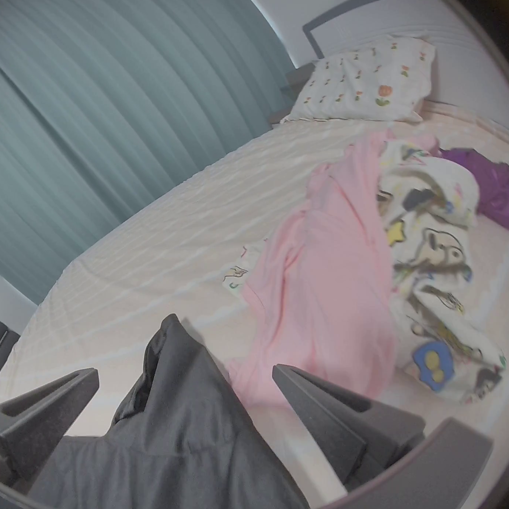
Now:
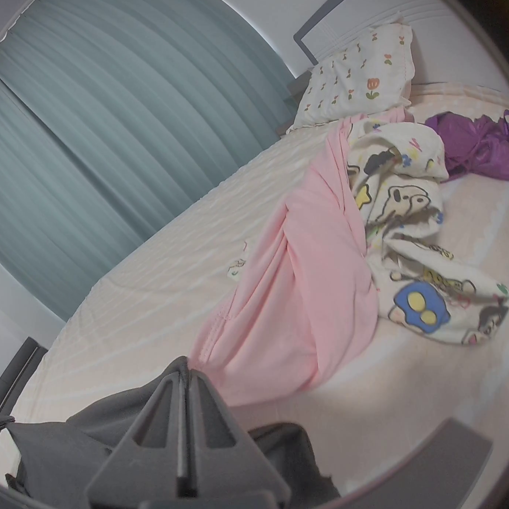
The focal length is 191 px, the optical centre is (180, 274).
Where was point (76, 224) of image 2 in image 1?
[48, 201]
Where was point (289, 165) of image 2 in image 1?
[287, 160]
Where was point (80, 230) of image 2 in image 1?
[53, 208]
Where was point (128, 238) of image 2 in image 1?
[104, 218]
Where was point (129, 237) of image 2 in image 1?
[105, 218]
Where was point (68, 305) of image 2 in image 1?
[38, 287]
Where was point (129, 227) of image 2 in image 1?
[106, 208]
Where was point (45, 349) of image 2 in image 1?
[15, 334]
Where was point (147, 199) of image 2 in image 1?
[126, 177]
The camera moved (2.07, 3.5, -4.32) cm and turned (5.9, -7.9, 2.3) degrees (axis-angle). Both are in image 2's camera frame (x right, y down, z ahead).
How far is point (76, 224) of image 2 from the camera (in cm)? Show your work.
In image 1: (48, 201)
Lens distortion: too large to triangulate
Depth by eye ≈ 152.3 cm
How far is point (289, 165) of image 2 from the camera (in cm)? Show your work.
In image 1: (287, 160)
Lens distortion: too large to triangulate
Depth by eye ≈ 44.6 cm
